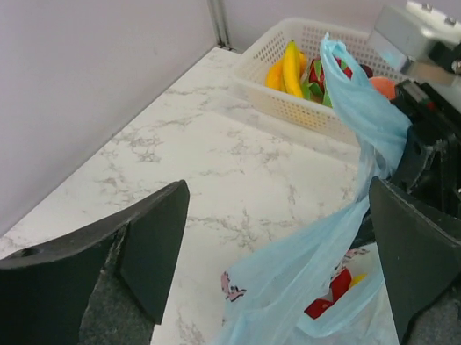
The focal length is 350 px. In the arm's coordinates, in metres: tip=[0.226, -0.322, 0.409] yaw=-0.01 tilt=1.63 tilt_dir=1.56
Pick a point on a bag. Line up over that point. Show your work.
Bag: at (270, 286)
Spot straight below the gripper: (291, 279)
Gap right in the picture ≈ -0.014 m
Gap up in the picture ≈ 0.000 m
Picture right, in the arm's axes = (cos(yaw), sin(yaw)) = (cos(-0.01), sin(-0.01)) = (1.000, -0.010)
Picture up, in the arm's axes = (-sin(yaw), cos(yaw)) = (0.010, 1.000)
Move = gap right * picture right + gap up * picture up = -0.014 * (1.000, -0.010) + 0.000 * (0.010, 1.000) = (-0.014, 0.000) m
Goal = tip + move = (0.226, -0.322) + (-0.014, 0.000) = (0.212, -0.322) m
Distance to move = sqrt((-0.014)^2 + 0.000^2) = 0.014 m
Lined up before the move (within 0.02 m)? 0.014 < 0.02, so yes
